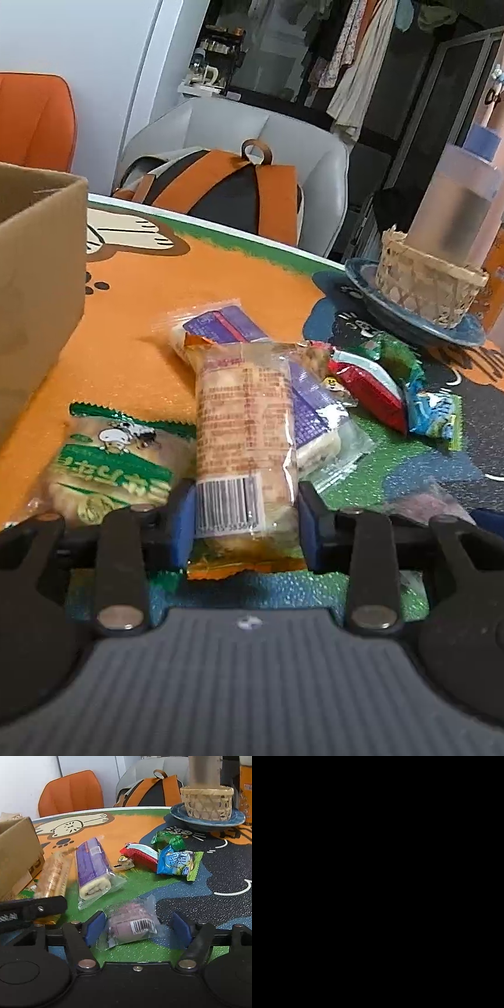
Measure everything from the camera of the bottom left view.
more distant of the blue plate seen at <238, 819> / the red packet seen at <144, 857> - The blue plate.
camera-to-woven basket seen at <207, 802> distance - 27 cm.
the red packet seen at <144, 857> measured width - 3 cm.
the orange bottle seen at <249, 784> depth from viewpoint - 27 cm.
